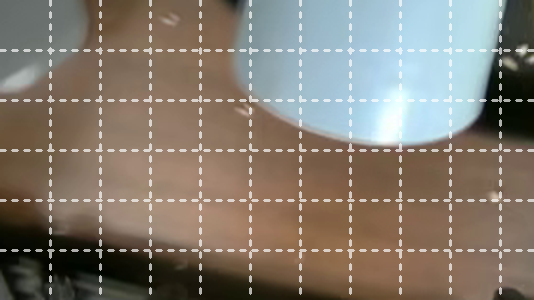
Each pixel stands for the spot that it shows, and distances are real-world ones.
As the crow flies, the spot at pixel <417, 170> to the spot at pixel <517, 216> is 4.8 centimeters.
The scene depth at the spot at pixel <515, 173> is 25.1 centimeters.
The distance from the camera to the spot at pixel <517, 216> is 26.5 centimeters.
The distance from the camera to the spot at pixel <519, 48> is 21.4 centimeters.
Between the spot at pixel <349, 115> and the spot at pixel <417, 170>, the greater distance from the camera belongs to the spot at pixel <417, 170>.
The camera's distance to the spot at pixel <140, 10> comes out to 26.3 centimeters.
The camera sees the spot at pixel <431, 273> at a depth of 30.8 centimeters.
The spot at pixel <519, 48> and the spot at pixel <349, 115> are 9.5 centimeters apart.
